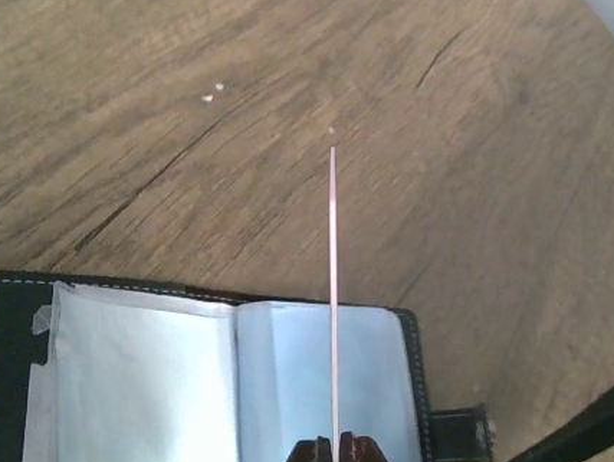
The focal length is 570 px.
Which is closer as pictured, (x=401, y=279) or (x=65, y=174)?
(x=65, y=174)

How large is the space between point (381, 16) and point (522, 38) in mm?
123

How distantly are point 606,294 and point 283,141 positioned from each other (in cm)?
21.1

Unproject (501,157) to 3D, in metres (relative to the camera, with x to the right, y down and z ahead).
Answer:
(0.108, -0.041, 0.311)

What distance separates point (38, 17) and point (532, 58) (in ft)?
0.963

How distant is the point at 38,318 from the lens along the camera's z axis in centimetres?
16.3

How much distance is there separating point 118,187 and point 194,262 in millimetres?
36

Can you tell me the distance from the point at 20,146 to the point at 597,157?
0.337 m

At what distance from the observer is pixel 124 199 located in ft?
0.639

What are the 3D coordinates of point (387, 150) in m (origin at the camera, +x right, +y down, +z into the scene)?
(0.038, -0.038, 0.268)

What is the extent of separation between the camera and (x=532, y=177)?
320mm

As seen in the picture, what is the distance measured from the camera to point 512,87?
343 millimetres

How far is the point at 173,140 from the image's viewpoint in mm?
213

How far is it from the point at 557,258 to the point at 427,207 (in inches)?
3.64

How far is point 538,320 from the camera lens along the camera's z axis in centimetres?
27.8

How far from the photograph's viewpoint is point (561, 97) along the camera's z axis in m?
0.369

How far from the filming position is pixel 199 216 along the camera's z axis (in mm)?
206

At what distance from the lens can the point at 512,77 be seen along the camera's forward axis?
34.7 cm

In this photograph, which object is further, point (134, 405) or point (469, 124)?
point (469, 124)

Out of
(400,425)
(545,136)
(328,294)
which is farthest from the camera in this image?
(545,136)

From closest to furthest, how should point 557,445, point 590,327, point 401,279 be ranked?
point 557,445 < point 401,279 < point 590,327

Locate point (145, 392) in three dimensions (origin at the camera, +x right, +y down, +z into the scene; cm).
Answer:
(-4.6, 4.6, 15.9)

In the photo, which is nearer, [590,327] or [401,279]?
[401,279]
